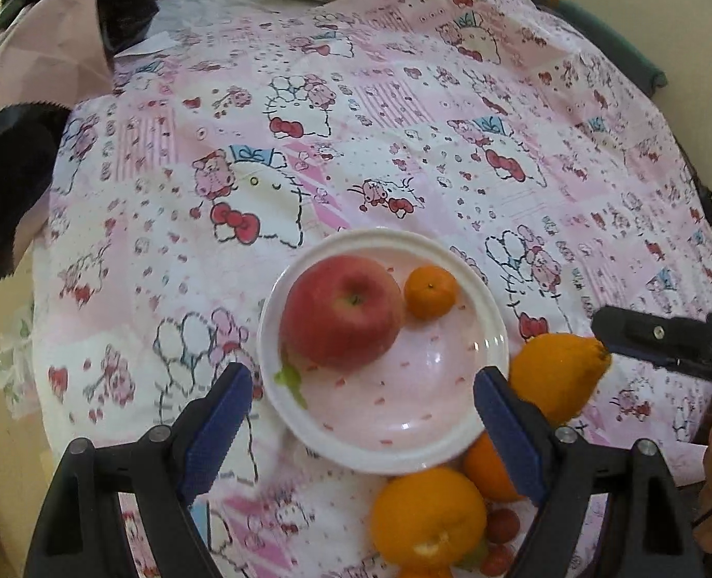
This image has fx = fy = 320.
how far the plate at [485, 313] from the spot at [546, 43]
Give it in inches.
24.3
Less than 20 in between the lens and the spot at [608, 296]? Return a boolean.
True
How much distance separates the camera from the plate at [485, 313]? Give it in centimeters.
26.6
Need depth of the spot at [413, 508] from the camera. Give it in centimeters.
16.3
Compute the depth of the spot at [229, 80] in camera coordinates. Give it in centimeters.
35.8
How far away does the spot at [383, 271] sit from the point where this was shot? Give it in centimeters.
21.3
